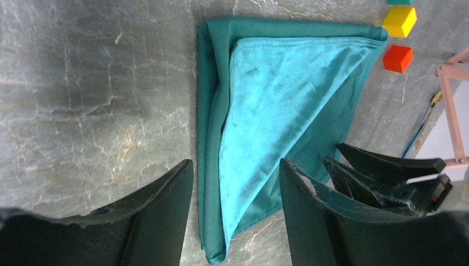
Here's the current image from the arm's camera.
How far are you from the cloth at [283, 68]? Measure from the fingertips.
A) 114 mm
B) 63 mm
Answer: A
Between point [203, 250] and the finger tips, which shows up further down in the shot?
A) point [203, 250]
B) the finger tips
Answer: A
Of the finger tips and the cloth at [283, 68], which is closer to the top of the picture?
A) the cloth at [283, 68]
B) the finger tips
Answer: A
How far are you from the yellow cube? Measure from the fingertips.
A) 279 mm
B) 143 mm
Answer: A
